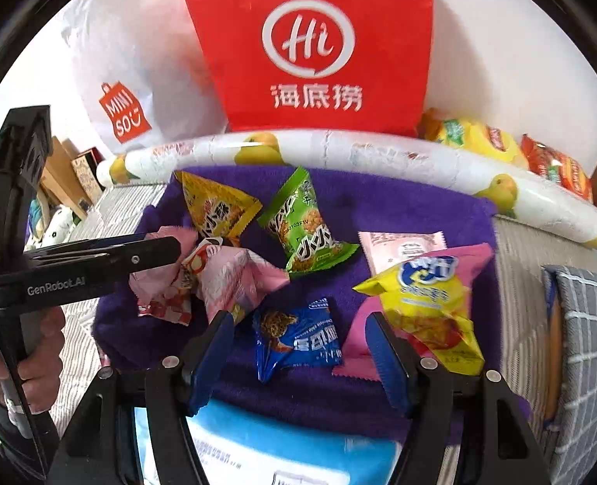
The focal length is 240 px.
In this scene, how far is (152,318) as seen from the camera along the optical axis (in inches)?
7.21

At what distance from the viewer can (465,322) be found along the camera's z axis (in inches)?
4.24

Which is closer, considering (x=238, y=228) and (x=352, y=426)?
(x=352, y=426)

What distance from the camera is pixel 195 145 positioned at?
23.6cm

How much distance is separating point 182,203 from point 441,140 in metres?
0.31

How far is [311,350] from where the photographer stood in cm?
14.9

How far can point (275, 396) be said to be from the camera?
133 mm

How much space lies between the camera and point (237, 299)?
0.473 feet

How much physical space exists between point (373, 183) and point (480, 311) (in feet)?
0.48

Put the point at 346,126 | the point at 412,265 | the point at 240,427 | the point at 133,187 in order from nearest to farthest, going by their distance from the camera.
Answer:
1. the point at 240,427
2. the point at 412,265
3. the point at 346,126
4. the point at 133,187

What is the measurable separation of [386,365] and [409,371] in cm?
1.4

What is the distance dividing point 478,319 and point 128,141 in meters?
0.46

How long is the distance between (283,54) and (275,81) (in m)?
0.03

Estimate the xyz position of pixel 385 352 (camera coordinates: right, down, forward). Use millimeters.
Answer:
(34, 43, 82)

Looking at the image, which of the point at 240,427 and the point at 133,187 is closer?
the point at 240,427

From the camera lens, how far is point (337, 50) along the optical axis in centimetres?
16.1

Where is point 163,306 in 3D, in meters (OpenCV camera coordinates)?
(-0.118, 0.055, 0.181)

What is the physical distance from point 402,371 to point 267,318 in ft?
0.39

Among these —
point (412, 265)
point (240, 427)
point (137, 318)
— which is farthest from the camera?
point (137, 318)

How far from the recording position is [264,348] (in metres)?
0.15

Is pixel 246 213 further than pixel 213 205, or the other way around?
pixel 246 213

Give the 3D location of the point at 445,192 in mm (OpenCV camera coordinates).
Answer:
(138, -49, 192)

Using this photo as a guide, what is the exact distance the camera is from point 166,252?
0.464ft
